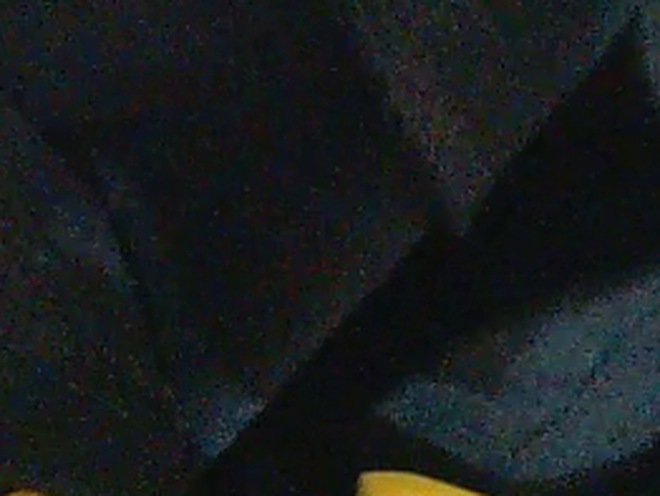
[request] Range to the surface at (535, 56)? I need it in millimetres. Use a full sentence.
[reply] Measured from the camera, the surface at (535, 56) is 69 millimetres away.
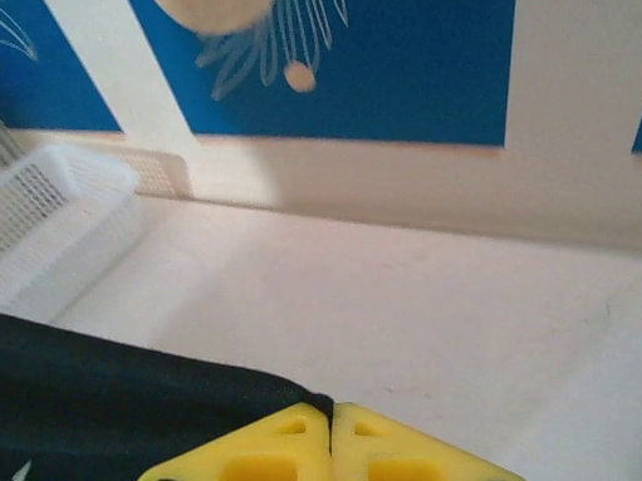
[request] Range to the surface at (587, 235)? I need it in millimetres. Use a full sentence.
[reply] Measured from the camera, the surface at (587, 235) is 595 millimetres away.
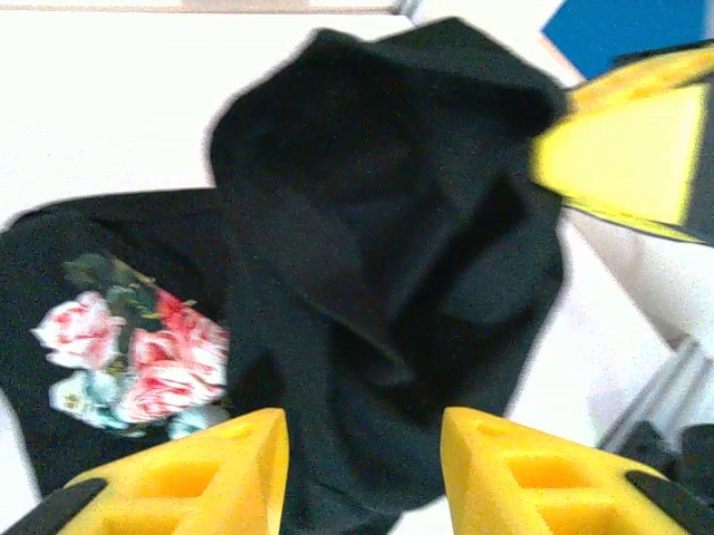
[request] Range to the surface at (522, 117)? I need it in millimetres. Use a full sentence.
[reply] Measured from the camera, the surface at (522, 117) is 113 millimetres away.
